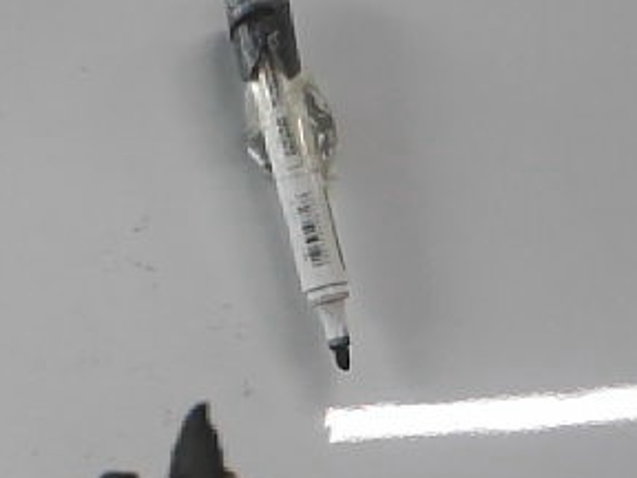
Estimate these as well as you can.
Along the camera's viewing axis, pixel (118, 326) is 353 mm out.
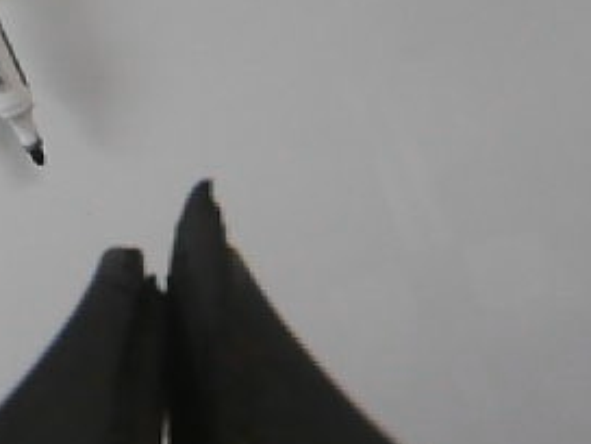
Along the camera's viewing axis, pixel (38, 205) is 395 mm out.
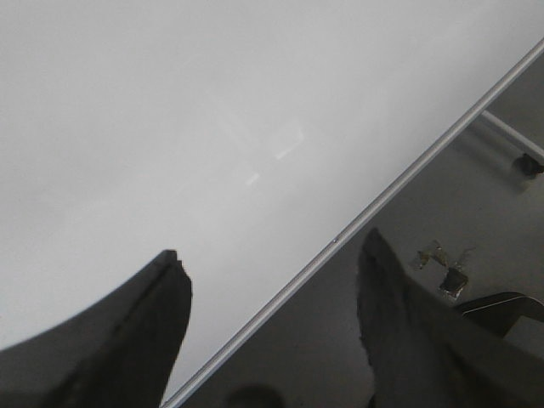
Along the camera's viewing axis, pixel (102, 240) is 332 mm out.
